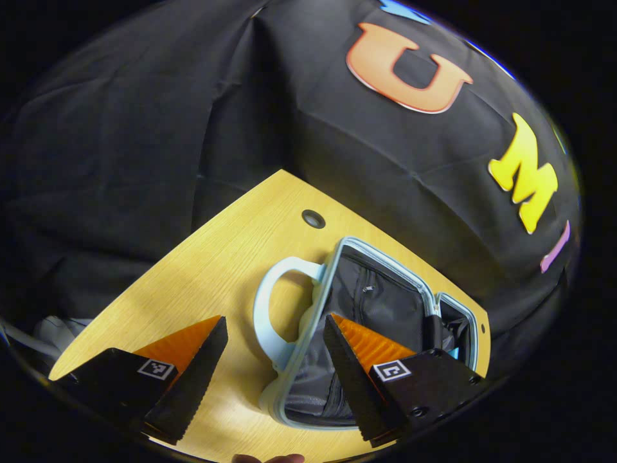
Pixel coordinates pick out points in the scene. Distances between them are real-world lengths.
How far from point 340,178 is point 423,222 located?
0.258m

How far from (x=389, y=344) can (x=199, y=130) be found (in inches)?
19.56

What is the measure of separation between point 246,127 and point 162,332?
48.6 cm

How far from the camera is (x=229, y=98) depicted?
34.7cm

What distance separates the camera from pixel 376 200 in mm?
487

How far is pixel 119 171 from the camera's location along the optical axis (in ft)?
0.872

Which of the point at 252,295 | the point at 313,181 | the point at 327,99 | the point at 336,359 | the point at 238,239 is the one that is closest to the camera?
the point at 336,359

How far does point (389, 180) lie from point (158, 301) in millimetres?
503

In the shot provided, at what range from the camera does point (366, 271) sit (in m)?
0.296

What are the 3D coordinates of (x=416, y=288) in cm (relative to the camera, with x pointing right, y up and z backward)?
(19.1, -11.0, -31.0)

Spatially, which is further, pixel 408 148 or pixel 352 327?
pixel 408 148

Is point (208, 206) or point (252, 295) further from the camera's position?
point (208, 206)

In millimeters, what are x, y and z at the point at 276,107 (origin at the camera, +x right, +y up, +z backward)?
(-64, 327, -386)

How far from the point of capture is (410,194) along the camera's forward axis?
453 mm

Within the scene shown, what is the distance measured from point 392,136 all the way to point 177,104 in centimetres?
45.6

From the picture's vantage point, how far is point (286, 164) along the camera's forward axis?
18.97 inches

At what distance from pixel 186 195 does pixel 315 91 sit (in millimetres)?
426

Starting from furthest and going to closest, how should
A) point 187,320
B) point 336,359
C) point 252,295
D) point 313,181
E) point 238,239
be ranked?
1. point 313,181
2. point 238,239
3. point 252,295
4. point 187,320
5. point 336,359

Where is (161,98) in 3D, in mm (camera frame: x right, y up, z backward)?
(-259, 288, -223)

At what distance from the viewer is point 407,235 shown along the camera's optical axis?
0.520 meters

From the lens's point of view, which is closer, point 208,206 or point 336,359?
point 336,359

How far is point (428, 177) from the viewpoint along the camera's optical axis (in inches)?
16.29

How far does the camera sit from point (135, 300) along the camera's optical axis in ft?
0.454
